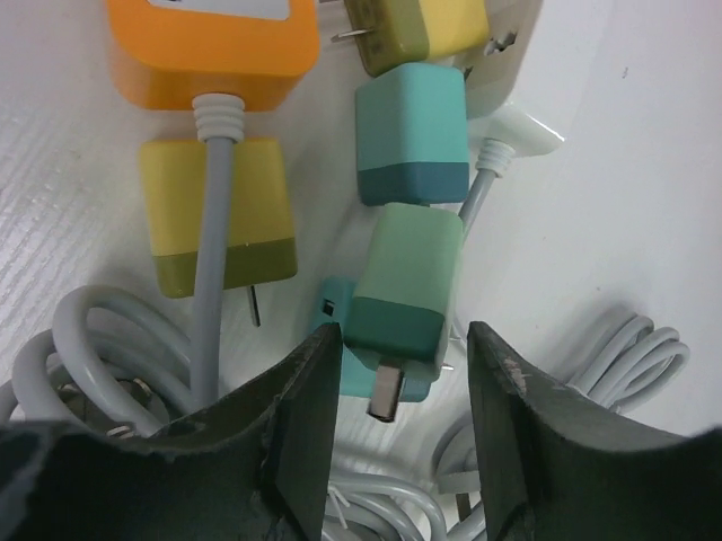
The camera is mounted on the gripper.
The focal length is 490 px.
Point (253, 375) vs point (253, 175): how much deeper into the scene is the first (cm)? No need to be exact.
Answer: 3 cm
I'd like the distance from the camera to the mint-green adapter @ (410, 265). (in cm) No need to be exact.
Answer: 14 cm
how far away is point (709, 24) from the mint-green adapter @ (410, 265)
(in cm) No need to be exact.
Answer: 29 cm
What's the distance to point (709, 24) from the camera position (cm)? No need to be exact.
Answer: 28 cm
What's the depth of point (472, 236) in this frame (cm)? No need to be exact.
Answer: 22 cm
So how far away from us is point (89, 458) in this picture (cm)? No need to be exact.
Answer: 4 cm
